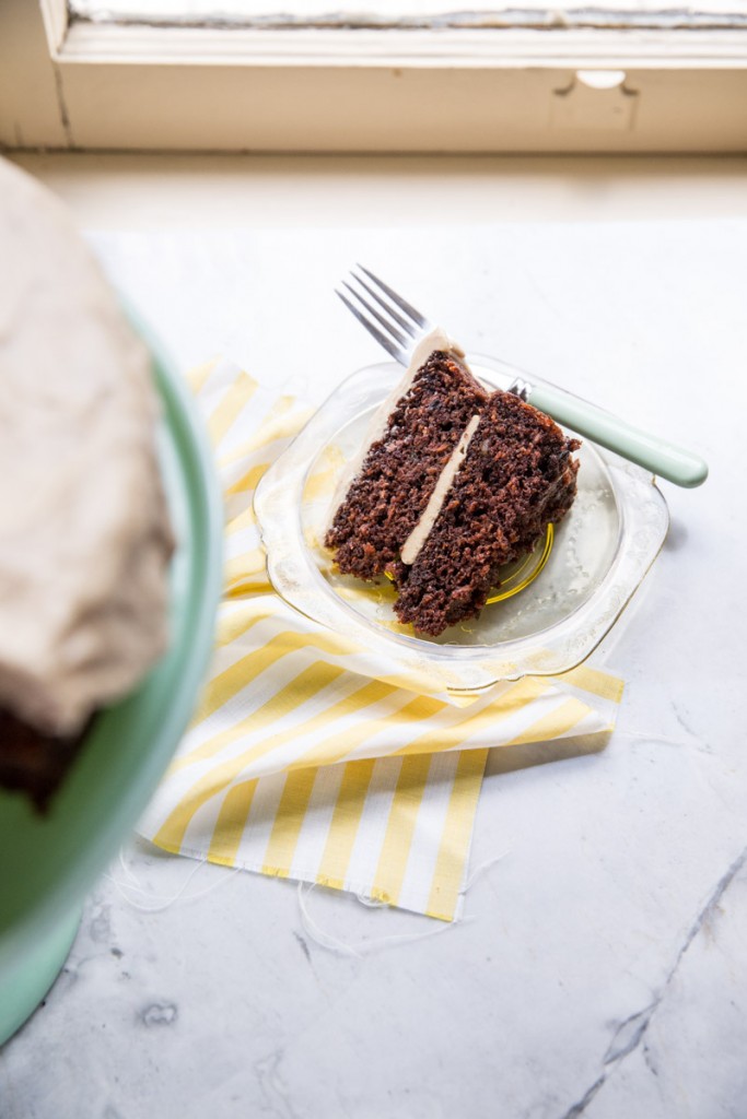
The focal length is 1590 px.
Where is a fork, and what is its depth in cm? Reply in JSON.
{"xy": [545, 395], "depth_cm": 70.8}
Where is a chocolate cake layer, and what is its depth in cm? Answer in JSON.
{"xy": [487, 515], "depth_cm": 69.7}
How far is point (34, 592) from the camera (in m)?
0.398
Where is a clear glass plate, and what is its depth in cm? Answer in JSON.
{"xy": [516, 615], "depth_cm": 68.2}
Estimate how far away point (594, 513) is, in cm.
70.3
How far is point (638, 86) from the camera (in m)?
0.809
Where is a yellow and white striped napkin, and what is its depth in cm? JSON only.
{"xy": [331, 719], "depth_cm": 65.4}
